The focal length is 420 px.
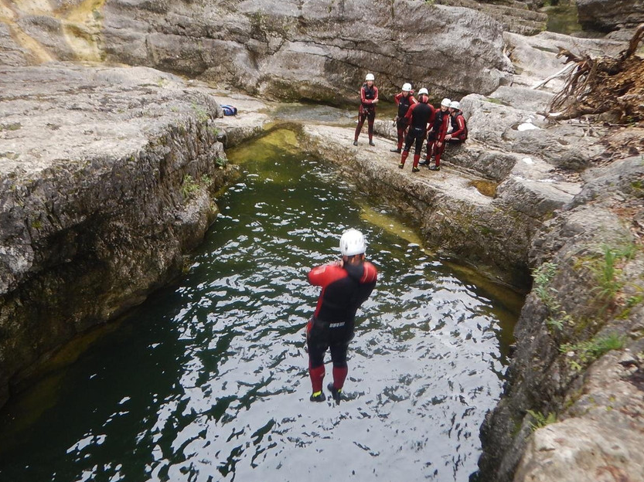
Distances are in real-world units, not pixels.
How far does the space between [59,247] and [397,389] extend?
536 cm

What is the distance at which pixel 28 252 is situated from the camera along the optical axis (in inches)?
223

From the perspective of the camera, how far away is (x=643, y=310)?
388 centimetres

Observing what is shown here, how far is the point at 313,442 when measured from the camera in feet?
17.5

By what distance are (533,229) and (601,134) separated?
390 cm

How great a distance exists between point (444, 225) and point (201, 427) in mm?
6937

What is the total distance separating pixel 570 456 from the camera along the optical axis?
2.46 meters

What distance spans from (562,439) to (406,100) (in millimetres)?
10534

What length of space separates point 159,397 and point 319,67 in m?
16.7

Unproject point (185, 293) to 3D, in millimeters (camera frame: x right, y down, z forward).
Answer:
(-2550, 996, 7981)

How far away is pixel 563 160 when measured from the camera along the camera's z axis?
10.0 metres

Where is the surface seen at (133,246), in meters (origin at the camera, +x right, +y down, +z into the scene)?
(-3.29, 0.10, 7.50)

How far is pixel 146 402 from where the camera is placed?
5.82 m

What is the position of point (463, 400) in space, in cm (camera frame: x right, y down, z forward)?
(207, 234, 601)

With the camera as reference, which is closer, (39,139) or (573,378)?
(573,378)

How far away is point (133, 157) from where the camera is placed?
7151 mm

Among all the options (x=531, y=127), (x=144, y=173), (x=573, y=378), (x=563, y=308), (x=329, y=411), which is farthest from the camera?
(x=531, y=127)

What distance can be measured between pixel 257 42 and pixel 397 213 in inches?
488

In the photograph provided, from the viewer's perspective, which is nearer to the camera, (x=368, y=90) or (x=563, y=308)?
(x=563, y=308)

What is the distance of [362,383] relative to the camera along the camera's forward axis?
20.5 feet

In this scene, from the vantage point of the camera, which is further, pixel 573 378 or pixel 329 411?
pixel 329 411

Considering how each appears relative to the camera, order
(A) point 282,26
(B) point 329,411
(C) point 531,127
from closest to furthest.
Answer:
(B) point 329,411, (C) point 531,127, (A) point 282,26

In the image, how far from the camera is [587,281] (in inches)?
183
